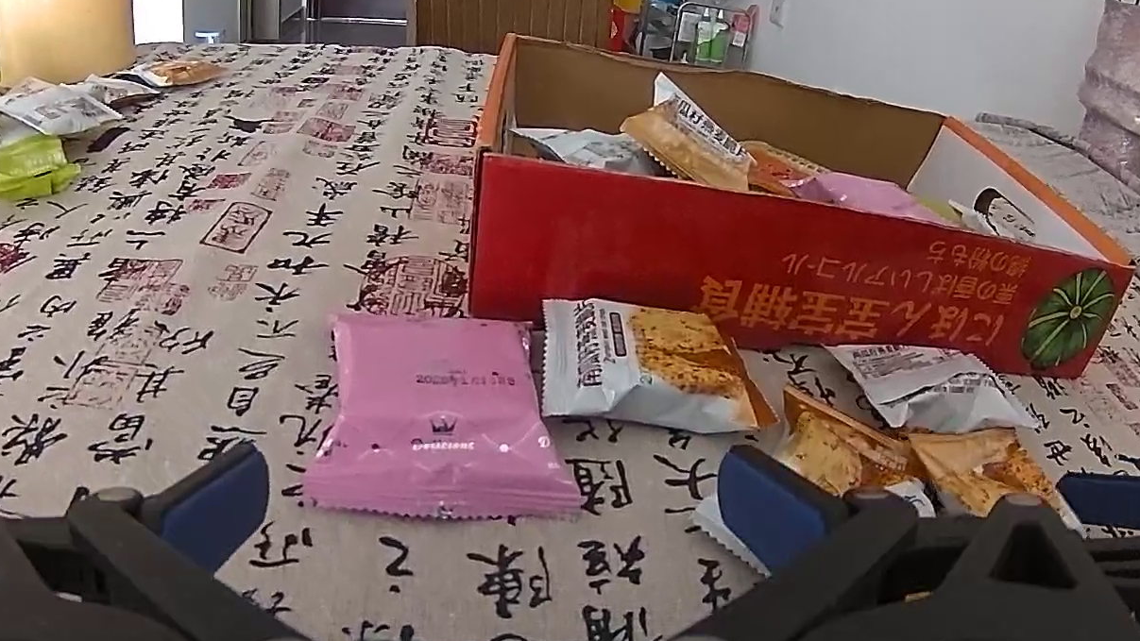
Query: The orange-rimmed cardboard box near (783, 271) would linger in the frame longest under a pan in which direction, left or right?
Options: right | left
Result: right
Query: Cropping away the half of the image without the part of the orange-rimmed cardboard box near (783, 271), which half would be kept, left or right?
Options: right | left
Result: right
